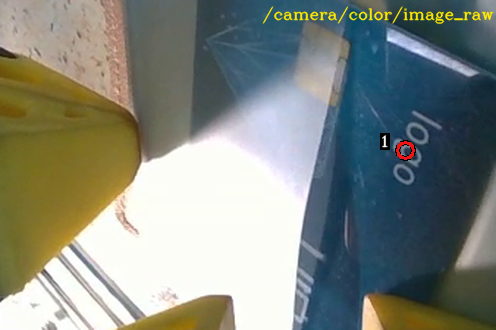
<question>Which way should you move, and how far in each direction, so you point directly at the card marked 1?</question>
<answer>right by 1.4 cm; up by 3.3 cm</answer>
